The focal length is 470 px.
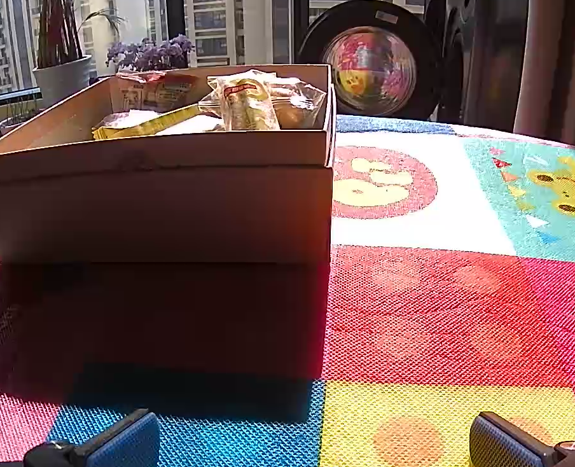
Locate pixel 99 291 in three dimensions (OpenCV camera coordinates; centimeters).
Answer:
(-9.5, 2.7, 22.7)

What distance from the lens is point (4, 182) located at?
22.8cm

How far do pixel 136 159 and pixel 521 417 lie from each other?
0.20 metres

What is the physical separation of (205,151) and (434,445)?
15.6 centimetres

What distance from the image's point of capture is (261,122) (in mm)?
267

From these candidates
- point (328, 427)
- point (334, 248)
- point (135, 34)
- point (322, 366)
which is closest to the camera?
point (328, 427)

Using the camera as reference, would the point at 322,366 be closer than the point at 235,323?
Yes

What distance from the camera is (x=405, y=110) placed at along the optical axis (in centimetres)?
156.1

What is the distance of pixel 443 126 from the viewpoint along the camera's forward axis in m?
0.43

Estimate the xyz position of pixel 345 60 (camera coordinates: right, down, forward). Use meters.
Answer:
(0.192, -0.600, 1.567)

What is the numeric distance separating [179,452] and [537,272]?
0.20 meters

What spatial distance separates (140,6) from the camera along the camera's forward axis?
235.9 centimetres

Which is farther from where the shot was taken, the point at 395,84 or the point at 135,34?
the point at 135,34

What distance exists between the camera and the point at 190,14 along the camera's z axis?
94.83 inches

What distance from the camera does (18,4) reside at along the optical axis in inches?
99.33

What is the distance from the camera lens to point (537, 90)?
22.03 inches

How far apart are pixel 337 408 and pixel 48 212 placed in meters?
0.18

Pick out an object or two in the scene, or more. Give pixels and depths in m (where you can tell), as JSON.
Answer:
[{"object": "woven play mat", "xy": [435, 320], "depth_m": 0.200}, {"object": "yellow wrapper", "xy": [145, 126]}]
